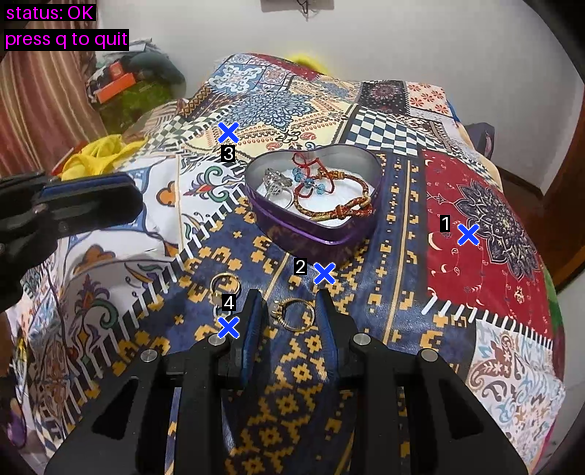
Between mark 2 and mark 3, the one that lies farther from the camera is mark 3.
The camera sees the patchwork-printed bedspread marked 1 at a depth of 130 mm.
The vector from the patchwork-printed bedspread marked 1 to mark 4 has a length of 174 mm.
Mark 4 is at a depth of 85 mm.
